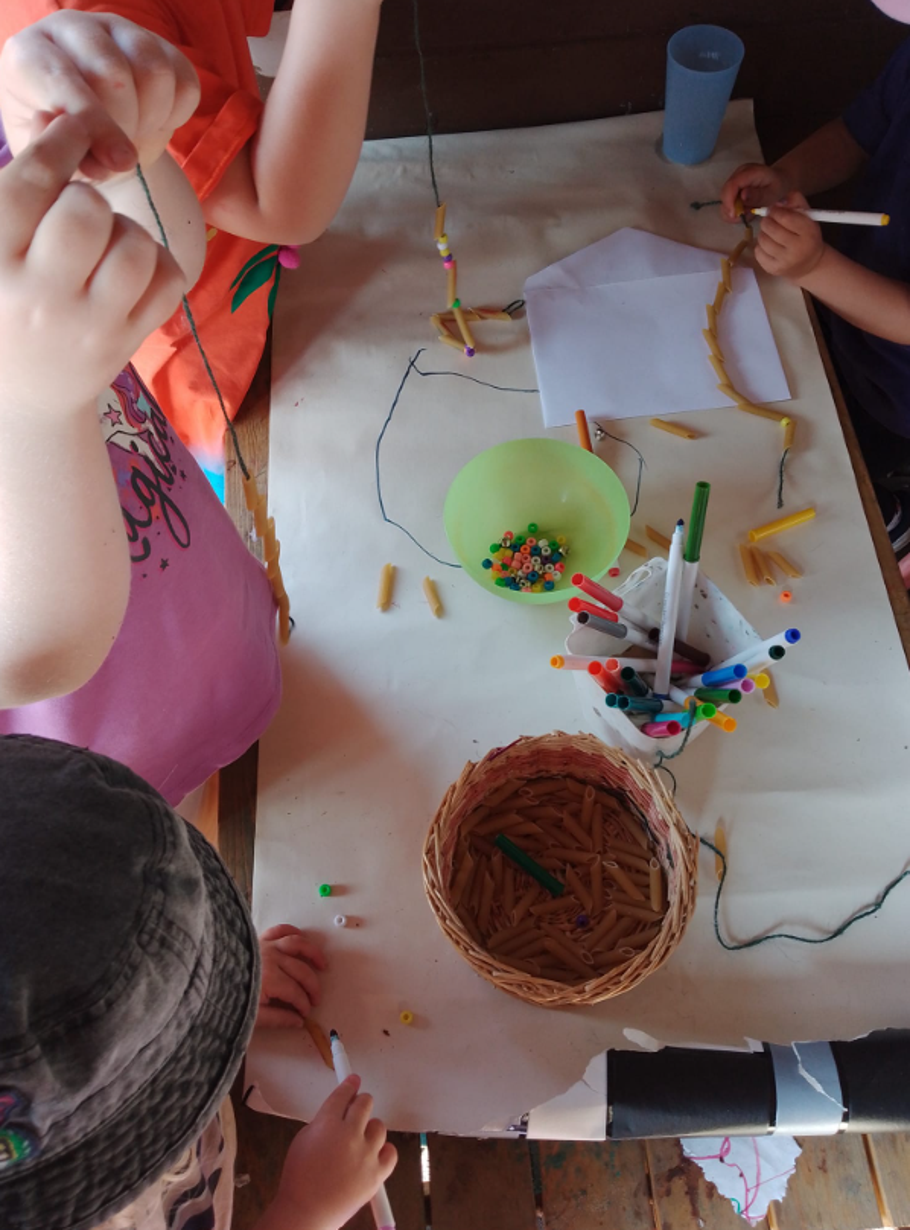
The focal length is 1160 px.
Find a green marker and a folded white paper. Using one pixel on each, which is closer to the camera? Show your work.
Green marker: pixel (691, 557), depth ≈ 73.3 cm
Folded white paper: pixel (644, 332), depth ≈ 99.2 cm
Depths: 73.3 < 99.2
Closer to the camera: green marker
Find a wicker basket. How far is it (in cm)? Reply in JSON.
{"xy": [639, 813], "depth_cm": 76.6}
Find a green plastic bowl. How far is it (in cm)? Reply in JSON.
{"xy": [539, 501], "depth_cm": 90.2}
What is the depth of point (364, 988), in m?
0.756
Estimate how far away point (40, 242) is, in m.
0.506
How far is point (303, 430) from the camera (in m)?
0.967
